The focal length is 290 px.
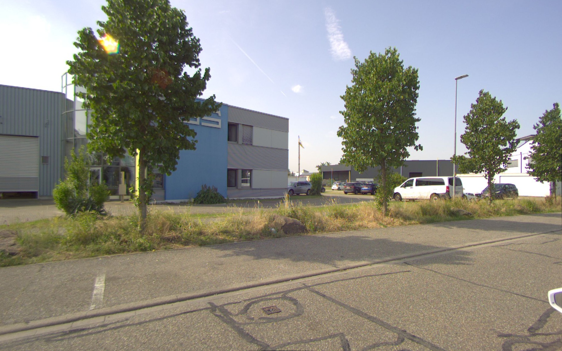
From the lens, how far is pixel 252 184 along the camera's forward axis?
23130 mm

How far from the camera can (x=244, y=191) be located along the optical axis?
22.6 meters

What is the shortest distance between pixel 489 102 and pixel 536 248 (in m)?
9.62

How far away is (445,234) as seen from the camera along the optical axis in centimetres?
803

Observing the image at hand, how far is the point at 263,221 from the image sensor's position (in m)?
8.06

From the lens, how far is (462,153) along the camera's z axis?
15.2 meters

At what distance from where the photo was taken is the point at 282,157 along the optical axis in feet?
83.7

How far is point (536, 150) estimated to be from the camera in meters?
18.8

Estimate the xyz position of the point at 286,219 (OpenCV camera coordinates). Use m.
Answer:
(0.09, 1.13, 8.02)

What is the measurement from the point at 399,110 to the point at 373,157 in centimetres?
176

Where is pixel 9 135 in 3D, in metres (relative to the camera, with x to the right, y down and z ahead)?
(-19.78, -2.92, 20.82)

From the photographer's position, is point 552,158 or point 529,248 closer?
point 529,248

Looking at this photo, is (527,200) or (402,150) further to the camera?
(527,200)

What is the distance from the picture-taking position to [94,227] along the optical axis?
653cm

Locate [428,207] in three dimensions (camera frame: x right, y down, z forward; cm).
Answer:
(614, 121, 1215)

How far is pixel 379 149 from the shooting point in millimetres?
9779

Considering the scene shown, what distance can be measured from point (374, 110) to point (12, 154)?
2531cm

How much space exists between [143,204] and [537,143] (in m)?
23.5

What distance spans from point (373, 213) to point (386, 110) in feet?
11.8

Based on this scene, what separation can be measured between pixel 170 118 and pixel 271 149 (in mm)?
17333

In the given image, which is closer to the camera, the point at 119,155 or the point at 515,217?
the point at 119,155

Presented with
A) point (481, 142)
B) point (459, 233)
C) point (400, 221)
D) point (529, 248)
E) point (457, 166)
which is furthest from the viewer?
point (457, 166)

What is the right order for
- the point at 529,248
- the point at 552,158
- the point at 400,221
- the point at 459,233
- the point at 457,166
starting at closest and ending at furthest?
the point at 529,248, the point at 459,233, the point at 400,221, the point at 457,166, the point at 552,158
